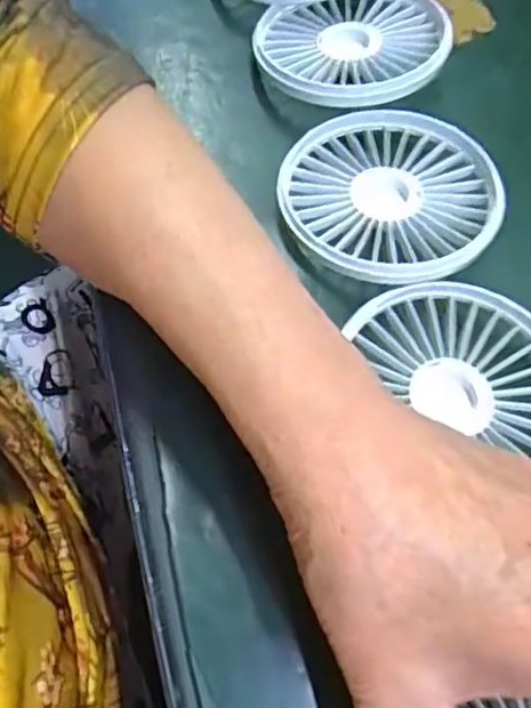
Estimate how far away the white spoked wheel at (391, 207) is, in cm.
28.2
